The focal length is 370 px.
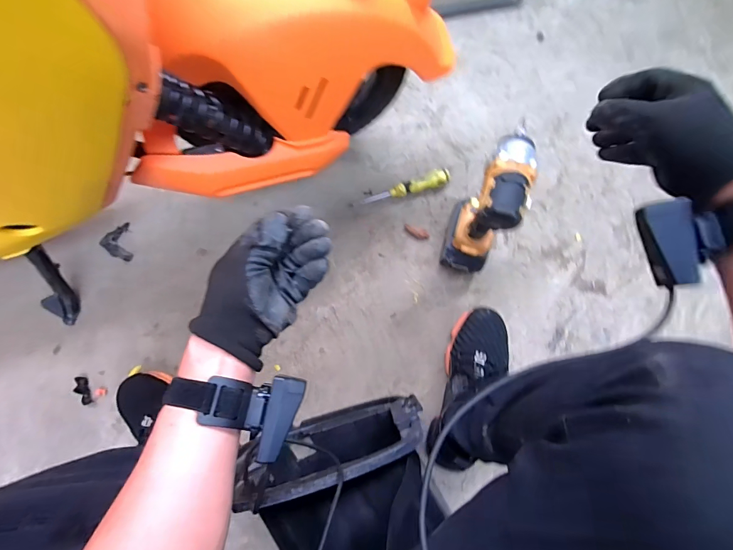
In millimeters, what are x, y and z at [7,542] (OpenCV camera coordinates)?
(-238, 177, 243)

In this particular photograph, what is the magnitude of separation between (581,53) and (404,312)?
0.696 m

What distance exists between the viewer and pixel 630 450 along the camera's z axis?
22.1 cm

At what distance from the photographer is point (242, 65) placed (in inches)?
15.84

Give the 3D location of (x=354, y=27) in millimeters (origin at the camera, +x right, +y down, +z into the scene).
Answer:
(-14, -279, 413)

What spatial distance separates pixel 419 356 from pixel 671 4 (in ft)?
3.216

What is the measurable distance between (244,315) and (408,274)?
44.8 centimetres

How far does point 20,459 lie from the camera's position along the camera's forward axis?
65.1 cm

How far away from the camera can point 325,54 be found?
41.7cm

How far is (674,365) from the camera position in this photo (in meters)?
0.228

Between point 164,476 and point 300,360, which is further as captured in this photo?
point 300,360

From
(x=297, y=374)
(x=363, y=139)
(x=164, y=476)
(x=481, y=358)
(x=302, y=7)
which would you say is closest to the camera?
(x=164, y=476)

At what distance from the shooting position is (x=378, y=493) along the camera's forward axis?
0.462 meters

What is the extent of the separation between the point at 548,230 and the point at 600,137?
38.1cm

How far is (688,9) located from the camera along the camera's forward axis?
32.52 inches

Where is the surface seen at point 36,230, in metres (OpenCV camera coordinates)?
(-0.460, -0.063, 0.512)

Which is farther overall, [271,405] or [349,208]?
[349,208]

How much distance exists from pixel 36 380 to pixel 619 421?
3.004ft

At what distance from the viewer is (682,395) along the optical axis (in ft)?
0.680

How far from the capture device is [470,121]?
0.778 metres

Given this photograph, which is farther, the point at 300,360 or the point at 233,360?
the point at 300,360

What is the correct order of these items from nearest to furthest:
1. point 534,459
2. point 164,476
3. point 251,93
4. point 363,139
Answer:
point 164,476, point 534,459, point 251,93, point 363,139

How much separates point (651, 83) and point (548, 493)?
0.363 meters
